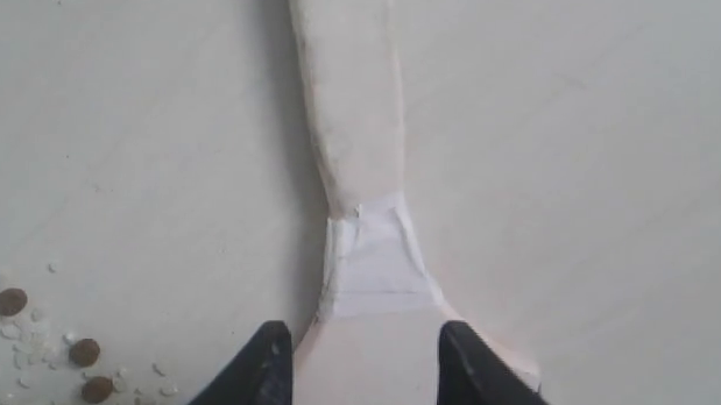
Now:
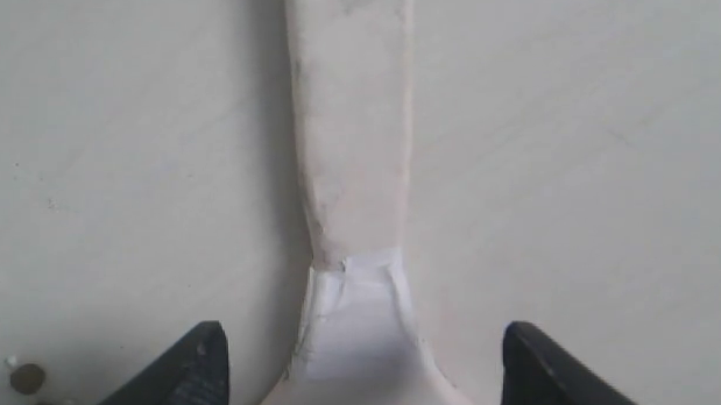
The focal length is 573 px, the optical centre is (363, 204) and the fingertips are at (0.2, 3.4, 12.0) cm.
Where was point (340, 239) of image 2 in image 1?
[352, 188]
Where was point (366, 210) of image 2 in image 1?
[371, 160]
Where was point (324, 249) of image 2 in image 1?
[338, 199]
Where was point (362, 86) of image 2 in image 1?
[358, 54]
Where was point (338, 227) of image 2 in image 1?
[349, 178]
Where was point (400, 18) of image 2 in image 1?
out of view
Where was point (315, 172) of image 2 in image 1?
[325, 132]
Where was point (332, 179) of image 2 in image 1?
[341, 137]
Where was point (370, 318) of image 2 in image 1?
[384, 256]
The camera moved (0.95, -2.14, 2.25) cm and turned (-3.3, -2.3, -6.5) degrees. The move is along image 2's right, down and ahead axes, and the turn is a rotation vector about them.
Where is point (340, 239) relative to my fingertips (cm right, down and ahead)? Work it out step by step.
Same point in image 1: (352, 188)
Lens distortion: small
With the camera's turn undone = (352, 188) rotated by (3.3, 2.3, 6.5) degrees = (379, 155)
Parallax in y = 155 - 239 = -84 px
Pixels from centre = 155 - 204 = -49 px
Depth = (focal length × move down - pixels from centre × move ahead) / parallax = (573 × (-2.14) - (-49) × 2.25) / (-84) = (-1226.22 - (-110.25)) / (-84) = -1115.97 / (-84) = 13.3 cm
Right of the camera = (x - centre x) × depth / focal length = (340 - 363) × 13.3 / 573 = -0.5 cm
Down from the camera = (y - centre y) × depth / focal length = (239 - 204) × 13.3 / 573 = 0.8 cm
Offset = (right, down, depth) - fingertips = (-0.5, 0.8, 13.3) - (0.2, 3.4, 12.0) = (-0.7, -2.6, 1.3) cm
Would closing now pinch that exact spot? no
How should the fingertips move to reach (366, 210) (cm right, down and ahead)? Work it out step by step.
Same point in image 1: (371, 160)
Lens distortion: small
With the camera's turn undone = (371, 160) rotated by (3.3, 2.3, 6.5) degrees = (401, 129)
Parallax in y = 129 - 210 = -81 px
Pixels from centre = 129 - 204 = -75 px
Depth = (focal length × move down - pixels from centre × move ahead) / parallax = (573 × (-2.14) - (-75) × 2.25) / (-81) = (-1226.22 - (-168.75)) / (-81) = -1057.47 / (-81) = 13.1 cm
Right of the camera = (x - centre x) × depth / focal length = (366 - 363) × 13.1 / 573 = 0.1 cm
Down from the camera = (y - centre y) × depth / focal length = (210 - 204) × 13.1 / 573 = 0.1 cm
Offset = (right, down, depth) - fingertips = (0.1, 0.1, 13.1) - (0.2, 3.4, 12.0) = (-0.1, -3.3, 1.1) cm
Would closing now pinch that exact spot? no
